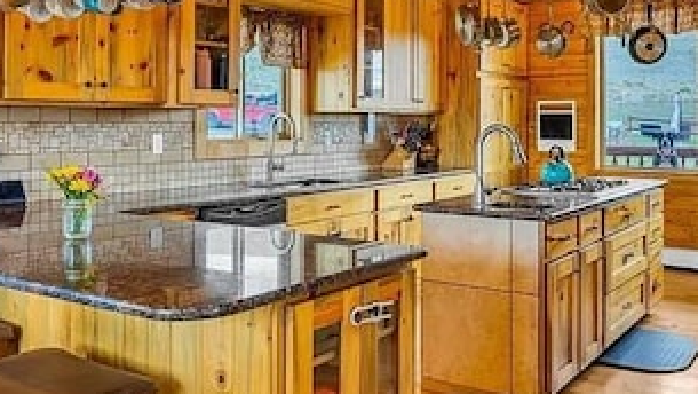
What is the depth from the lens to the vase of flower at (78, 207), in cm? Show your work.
Edge pixels: (75, 164), (75, 240)
True size parallel to the image plane ≈ 23.4 cm
Size in the image = 240 − 164 = 76 px
Focal length ≈ 740 px
Depth = focal length × true size / size in the image = 740 × 23.4 / 76 = 227.8 cm
